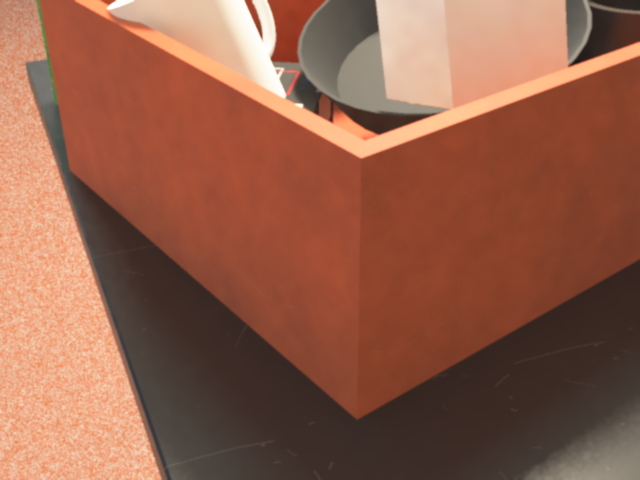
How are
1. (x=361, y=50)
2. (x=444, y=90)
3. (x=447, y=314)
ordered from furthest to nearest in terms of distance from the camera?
(x=361, y=50) → (x=444, y=90) → (x=447, y=314)

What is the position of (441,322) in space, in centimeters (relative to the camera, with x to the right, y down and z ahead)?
(7.2, 4.9, 52.1)

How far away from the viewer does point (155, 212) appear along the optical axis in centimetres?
65.1

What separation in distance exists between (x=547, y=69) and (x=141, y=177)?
0.305 metres

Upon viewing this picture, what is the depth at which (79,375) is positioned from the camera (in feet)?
5.149

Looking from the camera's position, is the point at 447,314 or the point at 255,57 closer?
the point at 447,314

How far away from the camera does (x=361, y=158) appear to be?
41.9 cm

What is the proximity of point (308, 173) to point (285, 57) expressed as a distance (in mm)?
422

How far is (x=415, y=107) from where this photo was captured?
71.8 cm

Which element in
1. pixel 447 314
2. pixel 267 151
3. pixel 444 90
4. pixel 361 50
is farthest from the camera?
pixel 361 50

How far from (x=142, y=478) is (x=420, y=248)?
1.013 meters

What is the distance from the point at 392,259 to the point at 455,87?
17.4cm

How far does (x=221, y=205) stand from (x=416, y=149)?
163 mm

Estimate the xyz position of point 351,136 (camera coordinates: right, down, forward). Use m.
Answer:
(0.016, -0.052, 0.440)

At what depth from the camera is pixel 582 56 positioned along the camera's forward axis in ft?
2.470

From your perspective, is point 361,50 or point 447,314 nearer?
point 447,314

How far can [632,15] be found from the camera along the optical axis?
2.338ft

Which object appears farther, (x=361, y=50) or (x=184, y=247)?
(x=361, y=50)

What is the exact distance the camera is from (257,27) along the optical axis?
2.697ft

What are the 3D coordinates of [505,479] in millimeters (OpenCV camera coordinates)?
(100, 129, 470)

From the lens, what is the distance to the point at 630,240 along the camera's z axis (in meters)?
0.627

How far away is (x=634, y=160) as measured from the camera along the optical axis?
582mm

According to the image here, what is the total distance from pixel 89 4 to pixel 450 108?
0.884ft
